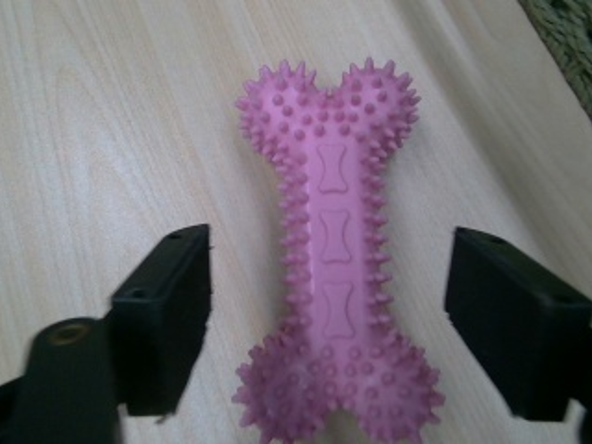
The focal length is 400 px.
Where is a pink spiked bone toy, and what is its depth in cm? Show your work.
Pixel: (337, 359)
Endpoints: (338, 87), (338, 406)
Apparent span = 406 - 87 = 319 px
Real span ≈ 9.4 cm
Distance = focal length · real span / apparent span = 400 · 9.4 / 319 = 11.8 cm
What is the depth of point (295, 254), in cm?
11.9
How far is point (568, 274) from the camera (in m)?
0.139
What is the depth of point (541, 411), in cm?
7.0
